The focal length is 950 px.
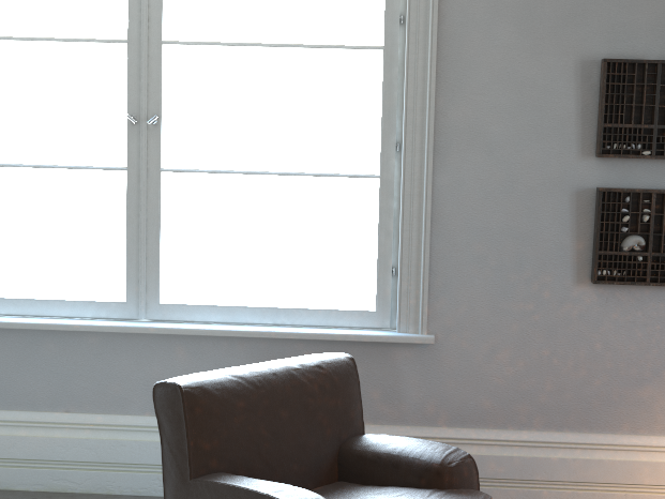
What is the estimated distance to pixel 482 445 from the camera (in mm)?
4175

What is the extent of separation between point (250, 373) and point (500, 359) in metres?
1.38

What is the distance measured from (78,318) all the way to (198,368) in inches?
23.6

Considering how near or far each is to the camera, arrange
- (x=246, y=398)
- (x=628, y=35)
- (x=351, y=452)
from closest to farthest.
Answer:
(x=246, y=398) < (x=351, y=452) < (x=628, y=35)

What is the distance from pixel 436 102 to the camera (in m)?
4.09

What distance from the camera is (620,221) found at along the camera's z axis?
4.00 metres

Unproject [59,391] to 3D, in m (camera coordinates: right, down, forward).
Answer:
(-1.23, 0.64, 4.34)

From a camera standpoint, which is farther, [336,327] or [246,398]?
[336,327]

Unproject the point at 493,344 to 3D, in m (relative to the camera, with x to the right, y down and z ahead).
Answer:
(0.71, 0.42, 4.15)

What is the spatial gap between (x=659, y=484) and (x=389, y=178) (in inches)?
70.6

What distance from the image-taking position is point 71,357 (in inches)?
170

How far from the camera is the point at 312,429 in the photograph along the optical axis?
334 cm

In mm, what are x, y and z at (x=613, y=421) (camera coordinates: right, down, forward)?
(1239, 759, 4135)

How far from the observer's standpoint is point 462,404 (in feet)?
13.7

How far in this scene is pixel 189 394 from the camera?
304cm

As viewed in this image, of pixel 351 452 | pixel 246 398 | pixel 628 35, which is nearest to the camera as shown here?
pixel 246 398

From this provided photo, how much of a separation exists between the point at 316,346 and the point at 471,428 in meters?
0.78

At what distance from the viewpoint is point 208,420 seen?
3.06 meters

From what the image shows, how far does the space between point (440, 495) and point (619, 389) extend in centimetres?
142

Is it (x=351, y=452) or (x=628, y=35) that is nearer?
(x=351, y=452)

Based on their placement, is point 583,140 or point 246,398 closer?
point 246,398

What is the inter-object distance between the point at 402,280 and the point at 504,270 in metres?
0.45

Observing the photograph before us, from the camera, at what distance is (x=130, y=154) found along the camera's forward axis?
426cm
